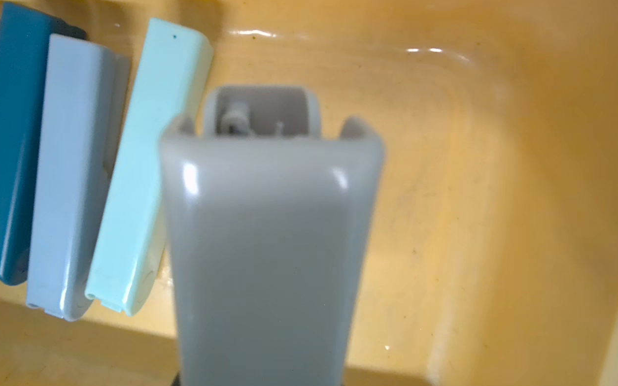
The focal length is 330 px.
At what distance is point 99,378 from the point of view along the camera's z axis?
0.661 feet

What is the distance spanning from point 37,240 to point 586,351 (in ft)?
0.78

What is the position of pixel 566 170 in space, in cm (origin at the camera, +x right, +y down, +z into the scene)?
(10.0, -0.9, 15.1)

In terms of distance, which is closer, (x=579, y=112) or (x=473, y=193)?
(x=579, y=112)

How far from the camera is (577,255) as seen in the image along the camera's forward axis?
14.6 cm

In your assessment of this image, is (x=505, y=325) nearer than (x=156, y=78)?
No

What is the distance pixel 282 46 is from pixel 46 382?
242 mm

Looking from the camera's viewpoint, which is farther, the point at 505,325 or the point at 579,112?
the point at 505,325

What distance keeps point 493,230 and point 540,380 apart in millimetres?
62

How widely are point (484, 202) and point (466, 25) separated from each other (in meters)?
0.08

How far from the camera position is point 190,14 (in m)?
0.16

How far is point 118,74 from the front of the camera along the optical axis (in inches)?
6.07

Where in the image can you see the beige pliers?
(263, 263)

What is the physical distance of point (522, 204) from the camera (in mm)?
175

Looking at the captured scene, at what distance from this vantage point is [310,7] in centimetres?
15.1

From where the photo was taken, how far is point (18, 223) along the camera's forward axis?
6.03 inches

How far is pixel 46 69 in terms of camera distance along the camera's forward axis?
139 millimetres

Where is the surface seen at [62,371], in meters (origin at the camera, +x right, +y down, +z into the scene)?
(-0.160, 0.109, 0.199)
